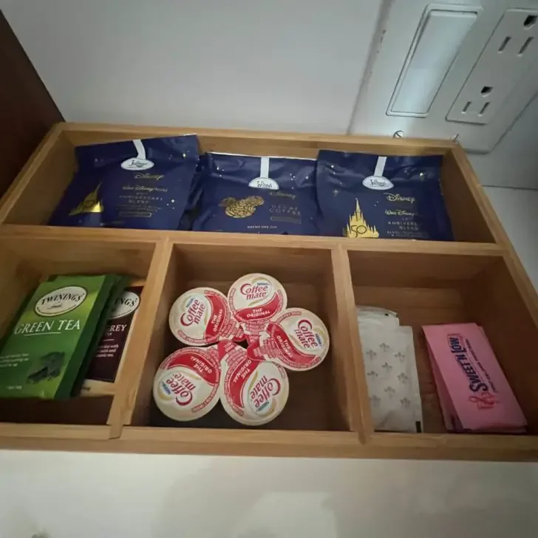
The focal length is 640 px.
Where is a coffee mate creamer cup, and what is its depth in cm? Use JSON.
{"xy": [251, 386], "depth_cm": 35.8}
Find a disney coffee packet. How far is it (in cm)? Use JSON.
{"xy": [131, 185], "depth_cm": 43.4}
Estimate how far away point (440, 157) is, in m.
0.46
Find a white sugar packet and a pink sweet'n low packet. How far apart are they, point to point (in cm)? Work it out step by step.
White sugar packet: at (390, 373), depth ~ 37.9 cm
Pink sweet'n low packet: at (471, 380), depth ~ 37.1 cm
Offset in the image plane ~ 4.6 cm
Depth offset = 37.9 - 37.1 = 0.8 cm
Total distance = sqrt(offset in the image plane**2 + depth offset**2) = sqrt(4.6**2 + 0.8**2) = 4.7 cm
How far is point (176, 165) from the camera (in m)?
0.45
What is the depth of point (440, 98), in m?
0.43
